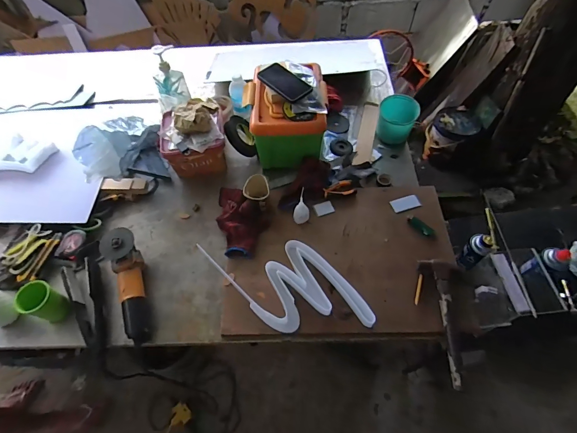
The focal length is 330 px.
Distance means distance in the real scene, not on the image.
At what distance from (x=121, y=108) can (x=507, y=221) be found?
1.548m

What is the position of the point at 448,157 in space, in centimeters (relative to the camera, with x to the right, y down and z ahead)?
(81.7, -29.8, 170.2)

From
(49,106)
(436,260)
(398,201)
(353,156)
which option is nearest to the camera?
(436,260)

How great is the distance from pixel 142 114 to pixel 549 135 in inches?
78.12

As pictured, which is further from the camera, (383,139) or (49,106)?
(49,106)

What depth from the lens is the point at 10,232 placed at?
935 millimetres

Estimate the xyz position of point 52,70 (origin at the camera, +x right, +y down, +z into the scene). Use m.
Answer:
(-0.983, -0.607, 1.363)

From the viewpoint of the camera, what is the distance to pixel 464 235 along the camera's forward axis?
3.351ft

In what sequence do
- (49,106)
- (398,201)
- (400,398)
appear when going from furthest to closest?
(400,398) > (49,106) > (398,201)

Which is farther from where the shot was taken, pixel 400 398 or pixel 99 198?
pixel 400 398

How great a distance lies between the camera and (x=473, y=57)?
162.7 cm

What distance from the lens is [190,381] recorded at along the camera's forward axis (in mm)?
1357

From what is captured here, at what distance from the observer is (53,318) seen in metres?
0.797

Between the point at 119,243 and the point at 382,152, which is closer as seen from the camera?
the point at 119,243

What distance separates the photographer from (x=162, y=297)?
2.778 feet

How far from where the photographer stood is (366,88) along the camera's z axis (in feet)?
4.038

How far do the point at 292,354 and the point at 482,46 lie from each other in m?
1.687

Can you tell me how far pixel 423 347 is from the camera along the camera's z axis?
1420 millimetres

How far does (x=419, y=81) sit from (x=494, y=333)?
1.306 meters

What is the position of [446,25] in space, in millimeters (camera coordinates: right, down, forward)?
(842, -1016, 1775)

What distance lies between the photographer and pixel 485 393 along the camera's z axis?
135.6cm

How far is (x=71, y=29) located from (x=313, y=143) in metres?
1.882

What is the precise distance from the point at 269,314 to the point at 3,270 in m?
0.718
